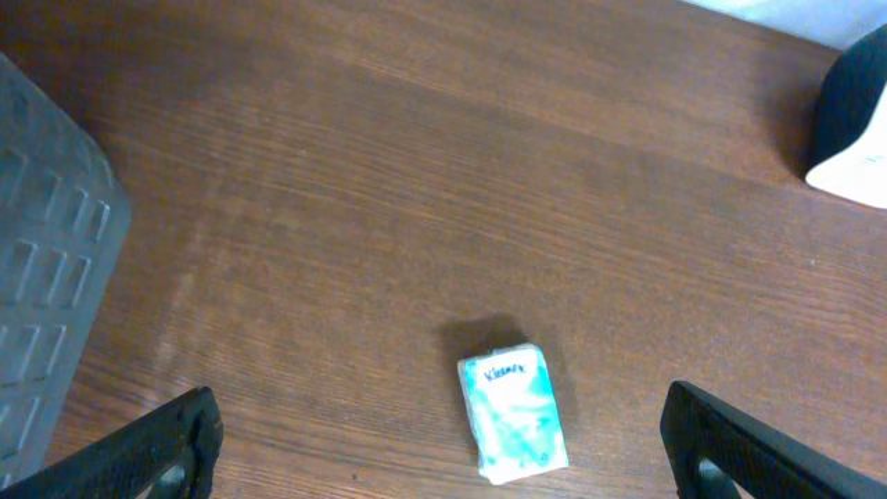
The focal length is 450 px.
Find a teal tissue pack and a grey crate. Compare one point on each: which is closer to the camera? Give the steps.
Teal tissue pack: at (503, 376), depth ≈ 27.9 cm
Grey crate: at (63, 198), depth ≈ 21.3 cm
Comparison: 21.3 < 27.9
Closer: grey crate
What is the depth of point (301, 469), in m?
0.280
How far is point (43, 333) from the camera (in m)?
0.223
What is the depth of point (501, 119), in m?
0.346
